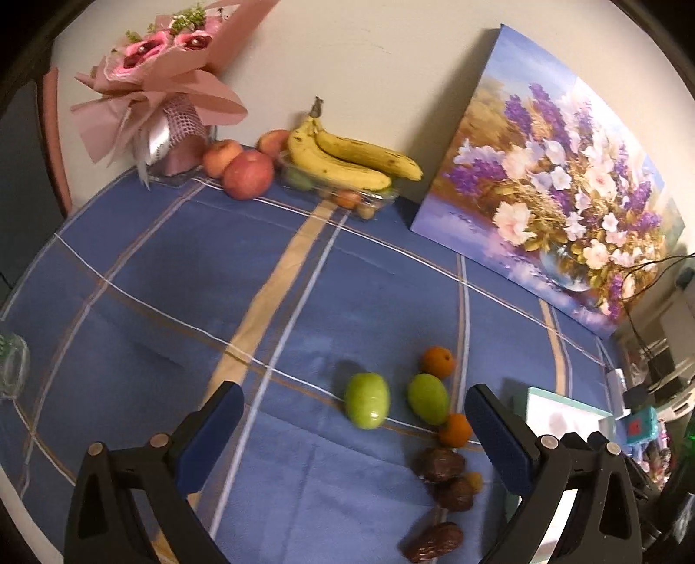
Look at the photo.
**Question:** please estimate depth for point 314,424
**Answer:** about 21.4 centimeters

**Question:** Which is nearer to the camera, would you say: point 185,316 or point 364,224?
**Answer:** point 185,316

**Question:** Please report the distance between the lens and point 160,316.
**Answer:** about 22.2 centimeters

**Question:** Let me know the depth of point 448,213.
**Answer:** about 37.7 centimeters

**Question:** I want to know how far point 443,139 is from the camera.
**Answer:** about 36.5 centimeters

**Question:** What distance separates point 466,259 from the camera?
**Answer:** about 41.3 centimeters

